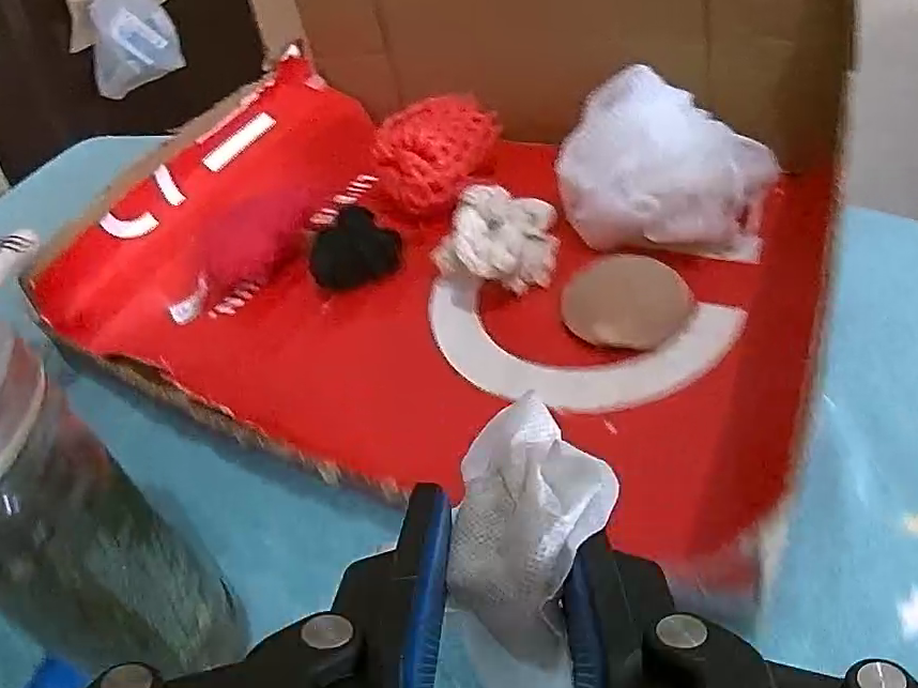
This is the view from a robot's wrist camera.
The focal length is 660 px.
[request] If the white tissue at x=541, y=495 is dragged toward the black pompom at x=351, y=254, which side of the white tissue at x=541, y=495 trails, right or left?
[reply] right
[request] If the camera were pointing due south, would the black pompom at x=351, y=254 be west or east of the white tissue at x=541, y=495?
[reply] east
